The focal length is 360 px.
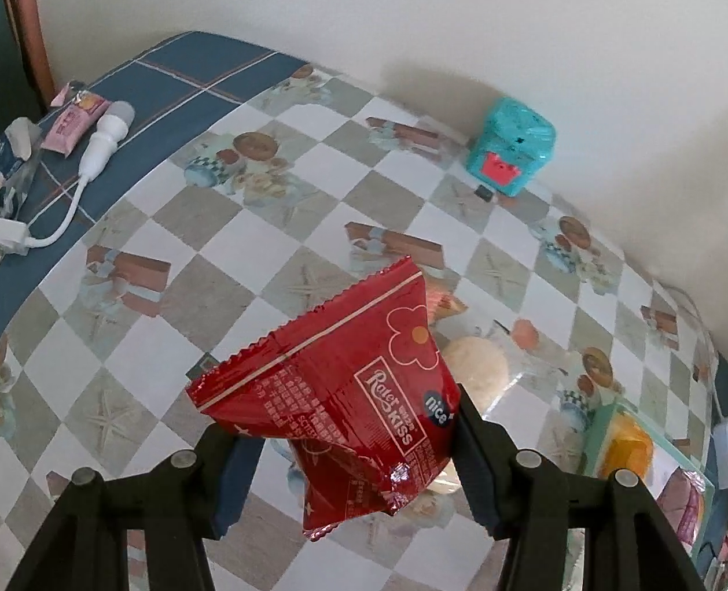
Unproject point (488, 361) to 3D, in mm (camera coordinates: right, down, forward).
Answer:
(89, 47, 242)

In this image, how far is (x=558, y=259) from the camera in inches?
14.40

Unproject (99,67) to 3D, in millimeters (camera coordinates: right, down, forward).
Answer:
(-728, -642, 624)

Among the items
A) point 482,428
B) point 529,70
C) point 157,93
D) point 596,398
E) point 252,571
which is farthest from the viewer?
point 157,93

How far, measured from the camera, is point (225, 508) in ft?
0.216

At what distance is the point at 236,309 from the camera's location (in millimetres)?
263

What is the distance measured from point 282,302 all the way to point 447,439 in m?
0.203

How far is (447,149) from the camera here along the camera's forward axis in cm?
40.5

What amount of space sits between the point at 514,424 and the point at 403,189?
25.0 cm

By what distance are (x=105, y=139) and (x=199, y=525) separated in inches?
15.50

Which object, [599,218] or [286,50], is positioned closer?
[599,218]

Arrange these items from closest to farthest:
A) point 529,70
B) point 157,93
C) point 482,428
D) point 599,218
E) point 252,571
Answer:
point 482,428
point 252,571
point 529,70
point 157,93
point 599,218

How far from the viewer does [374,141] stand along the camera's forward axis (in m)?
0.383

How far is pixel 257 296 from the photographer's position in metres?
0.271

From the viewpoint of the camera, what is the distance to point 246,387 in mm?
79

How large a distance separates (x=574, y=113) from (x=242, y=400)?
0.446 meters

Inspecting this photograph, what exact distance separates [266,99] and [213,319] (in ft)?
0.956

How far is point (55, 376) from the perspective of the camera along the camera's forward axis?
0.200 meters

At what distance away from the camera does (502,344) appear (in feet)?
0.984

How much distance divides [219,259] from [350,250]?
0.373ft

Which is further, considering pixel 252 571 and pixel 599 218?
pixel 599 218

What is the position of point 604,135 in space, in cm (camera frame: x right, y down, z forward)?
(29.1, -19.3, 32.4)
